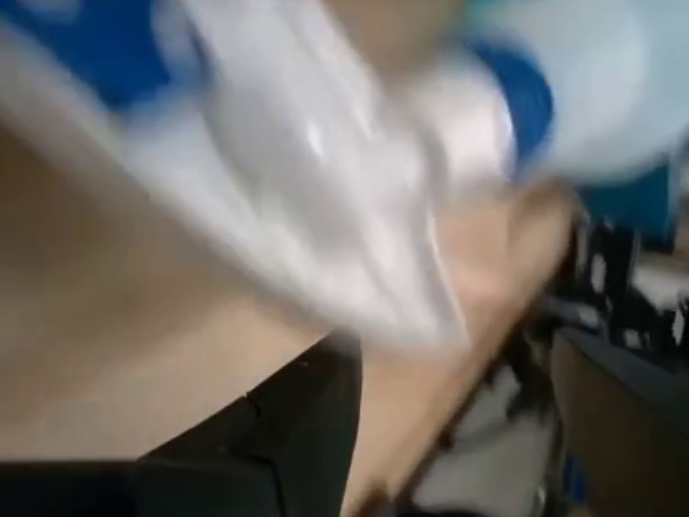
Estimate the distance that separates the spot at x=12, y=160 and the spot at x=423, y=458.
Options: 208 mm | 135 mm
208 mm
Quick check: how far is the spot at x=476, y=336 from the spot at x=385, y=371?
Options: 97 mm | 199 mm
97 mm
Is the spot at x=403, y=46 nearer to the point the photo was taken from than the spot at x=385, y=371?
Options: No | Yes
Yes
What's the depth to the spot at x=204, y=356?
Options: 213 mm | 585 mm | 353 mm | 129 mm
129 mm
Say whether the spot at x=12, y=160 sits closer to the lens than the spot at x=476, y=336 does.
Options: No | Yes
Yes
